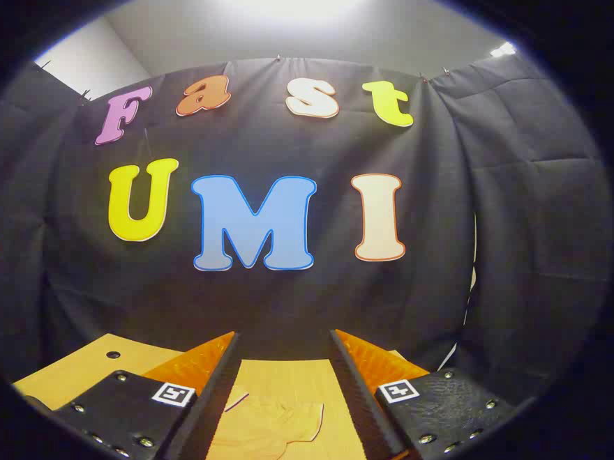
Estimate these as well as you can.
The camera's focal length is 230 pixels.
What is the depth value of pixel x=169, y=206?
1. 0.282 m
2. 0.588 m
2.

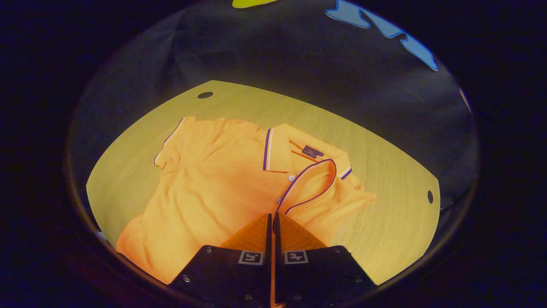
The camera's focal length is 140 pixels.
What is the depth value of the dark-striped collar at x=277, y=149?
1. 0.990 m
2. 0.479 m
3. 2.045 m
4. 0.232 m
4.

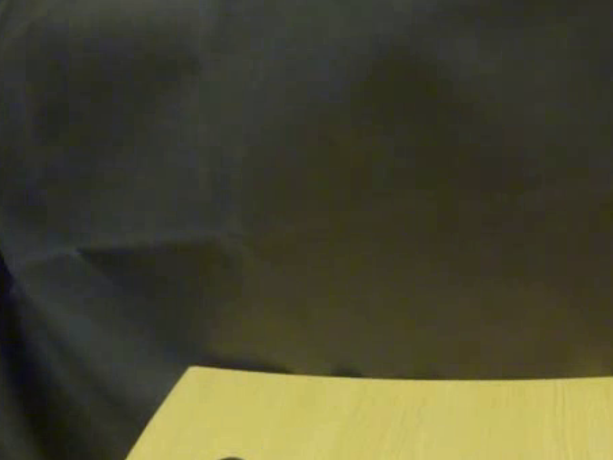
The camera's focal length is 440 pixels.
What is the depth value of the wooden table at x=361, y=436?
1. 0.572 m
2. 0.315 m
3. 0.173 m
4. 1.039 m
2.

